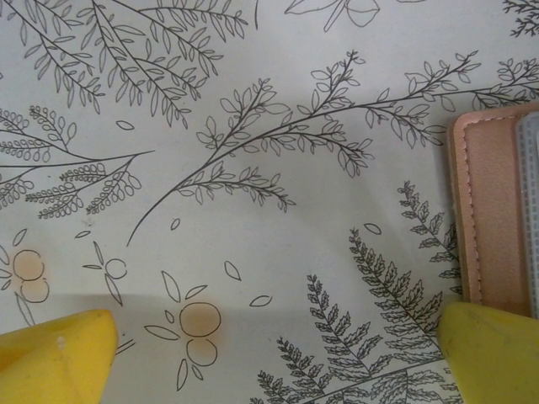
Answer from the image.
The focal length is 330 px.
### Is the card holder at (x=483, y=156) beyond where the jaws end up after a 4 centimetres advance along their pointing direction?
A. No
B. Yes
A. No

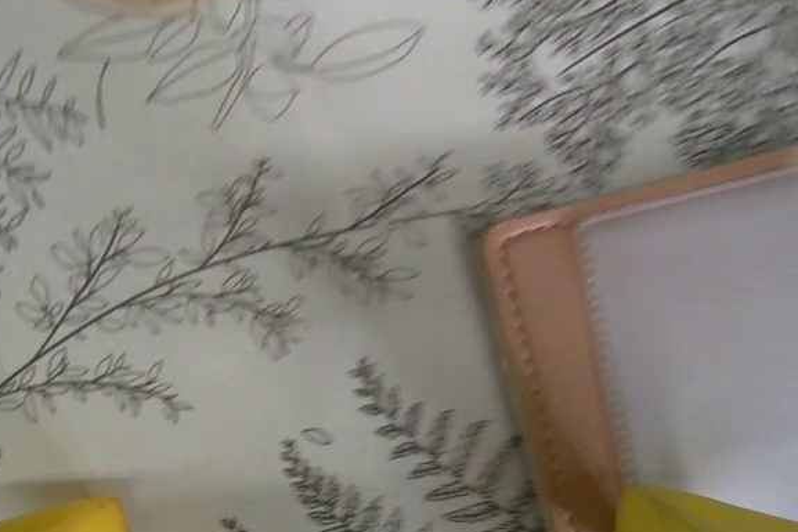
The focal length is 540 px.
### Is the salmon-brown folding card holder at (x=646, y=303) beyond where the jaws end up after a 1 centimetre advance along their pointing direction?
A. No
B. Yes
B. Yes

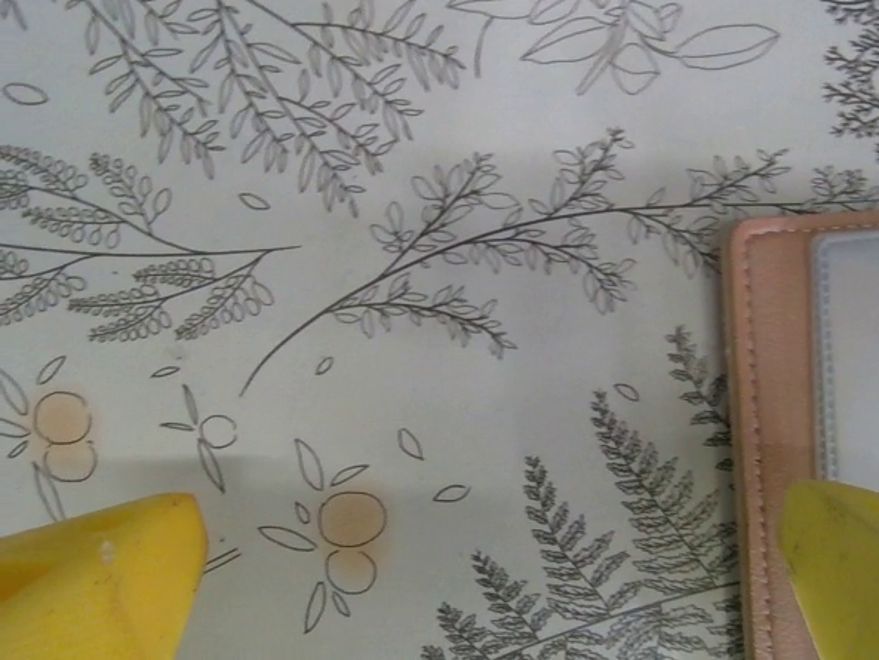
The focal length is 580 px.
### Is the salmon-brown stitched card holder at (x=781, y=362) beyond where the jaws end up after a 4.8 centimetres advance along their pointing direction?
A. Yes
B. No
B. No

